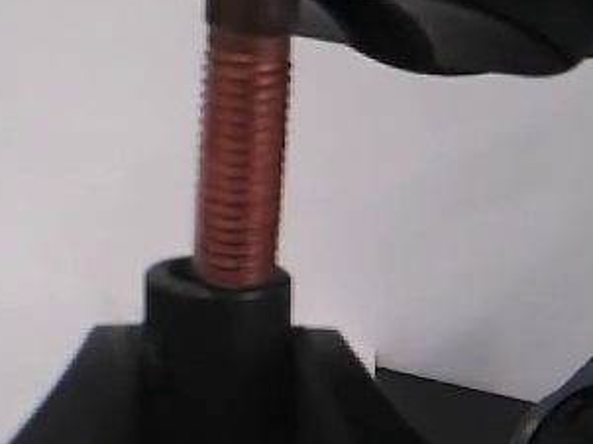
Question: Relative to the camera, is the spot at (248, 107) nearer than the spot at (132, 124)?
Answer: Yes.

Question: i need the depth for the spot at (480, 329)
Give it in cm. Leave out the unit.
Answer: 75.6

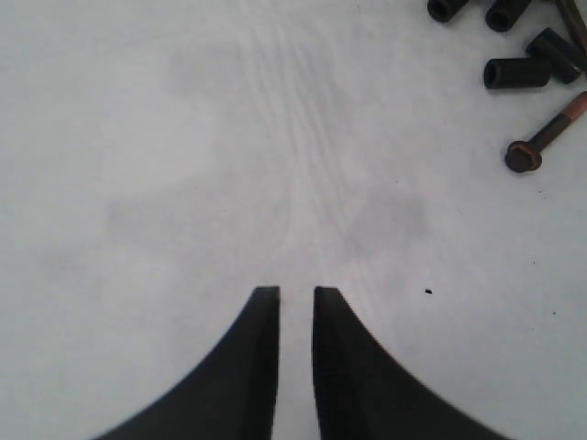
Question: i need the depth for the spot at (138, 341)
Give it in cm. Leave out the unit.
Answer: 23.9

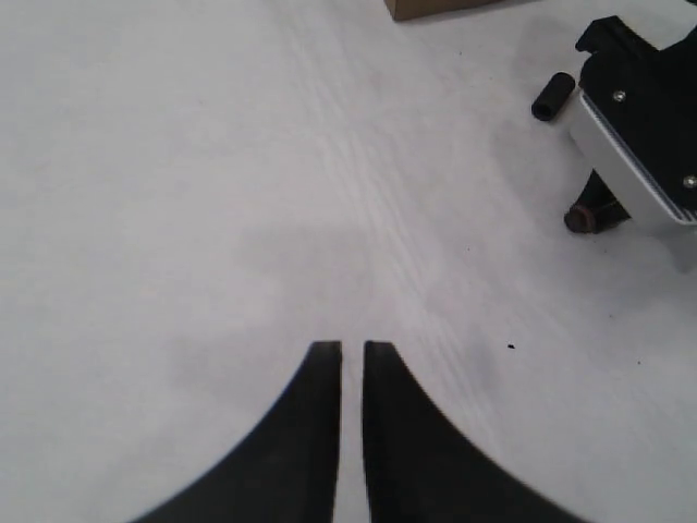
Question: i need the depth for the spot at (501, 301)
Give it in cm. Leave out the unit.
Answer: 33.5

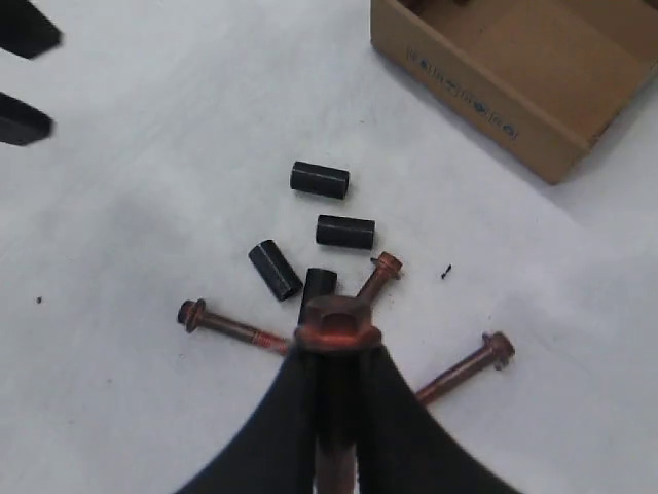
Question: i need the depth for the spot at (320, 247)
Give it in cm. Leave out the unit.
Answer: 30.3

